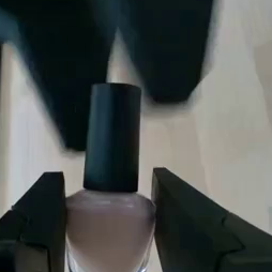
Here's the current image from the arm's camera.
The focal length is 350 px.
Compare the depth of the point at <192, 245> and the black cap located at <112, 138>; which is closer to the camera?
The point at <192, 245>

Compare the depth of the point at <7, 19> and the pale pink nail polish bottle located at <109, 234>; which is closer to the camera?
The pale pink nail polish bottle located at <109, 234>

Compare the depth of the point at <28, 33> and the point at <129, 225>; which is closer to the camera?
The point at <129, 225>

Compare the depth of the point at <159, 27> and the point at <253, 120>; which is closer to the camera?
The point at <159, 27>

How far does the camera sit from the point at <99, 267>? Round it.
9 cm

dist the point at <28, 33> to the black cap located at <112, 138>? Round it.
5 cm

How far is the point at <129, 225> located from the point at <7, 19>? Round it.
8 cm

